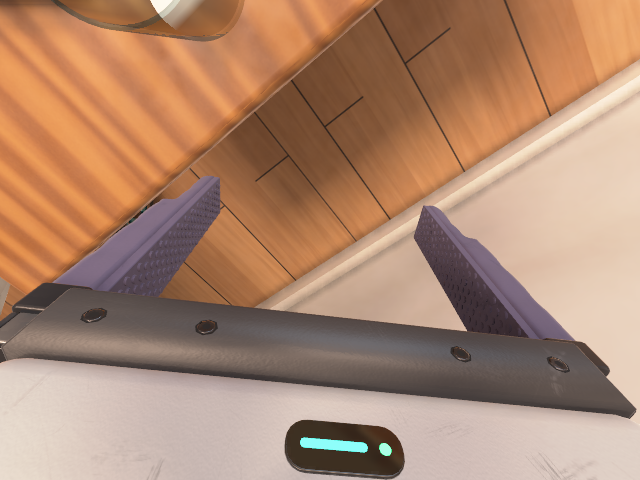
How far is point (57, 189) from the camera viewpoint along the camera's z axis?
0.915 feet

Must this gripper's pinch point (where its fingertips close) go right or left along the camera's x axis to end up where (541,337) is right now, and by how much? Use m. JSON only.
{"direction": "right", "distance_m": 0.069}

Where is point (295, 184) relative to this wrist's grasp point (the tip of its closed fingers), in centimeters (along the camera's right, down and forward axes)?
(-8.1, -16.2, 84.4)

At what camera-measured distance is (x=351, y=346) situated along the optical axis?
7.2cm

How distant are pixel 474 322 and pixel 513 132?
106.2cm

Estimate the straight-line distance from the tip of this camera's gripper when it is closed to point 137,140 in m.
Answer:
0.170

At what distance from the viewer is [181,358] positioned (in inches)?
2.47

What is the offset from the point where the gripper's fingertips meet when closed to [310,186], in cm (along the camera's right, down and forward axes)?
(-3.2, -15.6, 84.7)

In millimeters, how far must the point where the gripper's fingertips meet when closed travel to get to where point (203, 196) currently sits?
73

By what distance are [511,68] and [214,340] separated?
1122mm

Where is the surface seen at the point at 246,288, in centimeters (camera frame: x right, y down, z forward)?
(-28.5, 18.8, 124.0)

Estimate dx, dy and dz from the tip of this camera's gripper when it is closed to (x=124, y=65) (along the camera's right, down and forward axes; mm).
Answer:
(-145, -108, 28)

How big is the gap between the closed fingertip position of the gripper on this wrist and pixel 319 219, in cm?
90.2

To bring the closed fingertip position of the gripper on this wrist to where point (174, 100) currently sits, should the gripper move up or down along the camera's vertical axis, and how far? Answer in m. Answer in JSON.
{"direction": "up", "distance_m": 0.087}

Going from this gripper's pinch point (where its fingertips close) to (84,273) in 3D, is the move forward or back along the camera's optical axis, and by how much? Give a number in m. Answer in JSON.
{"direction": "back", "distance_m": 0.110}

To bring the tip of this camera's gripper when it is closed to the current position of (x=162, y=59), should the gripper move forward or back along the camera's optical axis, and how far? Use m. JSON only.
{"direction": "forward", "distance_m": 0.027}

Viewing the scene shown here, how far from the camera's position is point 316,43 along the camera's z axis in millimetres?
231

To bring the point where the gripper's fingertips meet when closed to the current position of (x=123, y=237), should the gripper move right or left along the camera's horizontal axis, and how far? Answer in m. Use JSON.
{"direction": "left", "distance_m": 0.074}

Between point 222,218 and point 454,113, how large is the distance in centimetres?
81.2

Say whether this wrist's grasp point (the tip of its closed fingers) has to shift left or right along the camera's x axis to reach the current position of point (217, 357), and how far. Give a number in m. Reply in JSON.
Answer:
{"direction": "left", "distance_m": 0.021}
